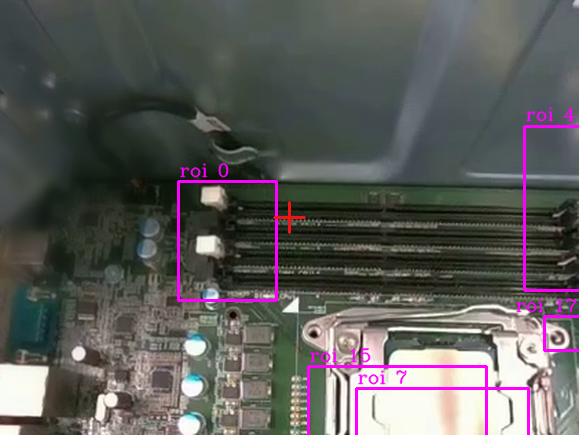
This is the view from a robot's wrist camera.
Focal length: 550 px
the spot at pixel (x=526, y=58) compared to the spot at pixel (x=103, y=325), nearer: The spot at pixel (x=526, y=58)
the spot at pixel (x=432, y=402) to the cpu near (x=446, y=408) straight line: 0.5 centimeters
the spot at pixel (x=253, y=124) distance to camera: 19.9 centimeters
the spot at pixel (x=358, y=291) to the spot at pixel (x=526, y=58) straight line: 10.1 centimeters
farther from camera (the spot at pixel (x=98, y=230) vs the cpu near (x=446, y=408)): The spot at pixel (x=98, y=230)
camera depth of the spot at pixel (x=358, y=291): 21.4 centimeters
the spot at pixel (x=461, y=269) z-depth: 21.6 centimeters
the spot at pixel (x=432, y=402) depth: 19.2 centimeters
